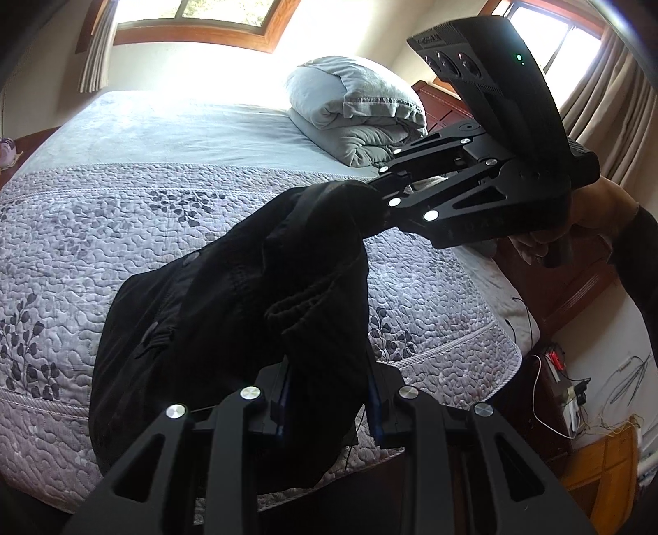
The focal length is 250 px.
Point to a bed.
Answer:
(135,230)
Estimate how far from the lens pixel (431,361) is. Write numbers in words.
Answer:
forty-seven centimetres
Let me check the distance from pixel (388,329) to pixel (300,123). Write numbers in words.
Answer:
one hundred centimetres
